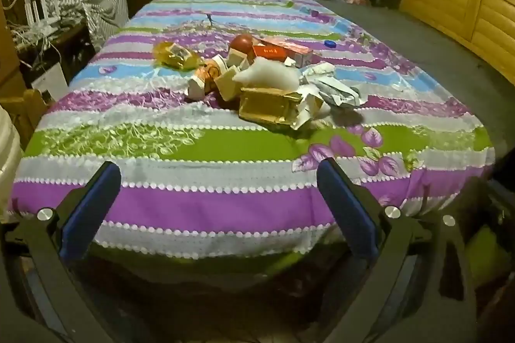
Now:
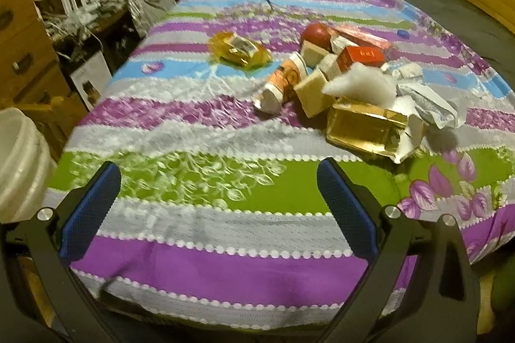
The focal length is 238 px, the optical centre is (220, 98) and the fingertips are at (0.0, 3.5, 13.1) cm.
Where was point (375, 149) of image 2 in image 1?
[276, 120]
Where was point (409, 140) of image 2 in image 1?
[308, 114]
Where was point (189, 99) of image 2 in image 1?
[135, 91]
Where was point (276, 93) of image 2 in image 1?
[198, 81]
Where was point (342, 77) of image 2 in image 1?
[248, 68]
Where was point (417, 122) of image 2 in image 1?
[311, 98]
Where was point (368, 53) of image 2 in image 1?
[271, 51]
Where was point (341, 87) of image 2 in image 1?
[247, 75]
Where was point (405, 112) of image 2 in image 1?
[302, 92]
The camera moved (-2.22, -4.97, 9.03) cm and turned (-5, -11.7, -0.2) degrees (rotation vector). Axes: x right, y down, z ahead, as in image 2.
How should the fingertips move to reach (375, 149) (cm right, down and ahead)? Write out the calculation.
Same point in image 1: (276, 120)
Lens distortion: too large to triangulate
Depth ~ 20.6 cm
Right of the camera ~ 16.3 cm
Down from the camera ~ 5.4 cm
From the fingertips = (right, down, depth) - fingertips = (16.3, 5.4, 20.6) - (0.0, 3.5, 13.1) = (16.3, 1.9, 7.5) cm
Between the fingers? no
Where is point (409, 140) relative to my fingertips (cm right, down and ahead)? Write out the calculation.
Same point in image 1: (308, 114)
Lens distortion: too large to triangulate
Depth ~ 18.6 cm
Right of the camera ~ 19.7 cm
Down from the camera ~ 4.4 cm
From the fingertips = (right, down, depth) - fingertips = (19.7, 4.4, 18.6) - (0.0, 3.5, 13.1) = (19.7, 0.9, 5.5) cm
Between the fingers? no
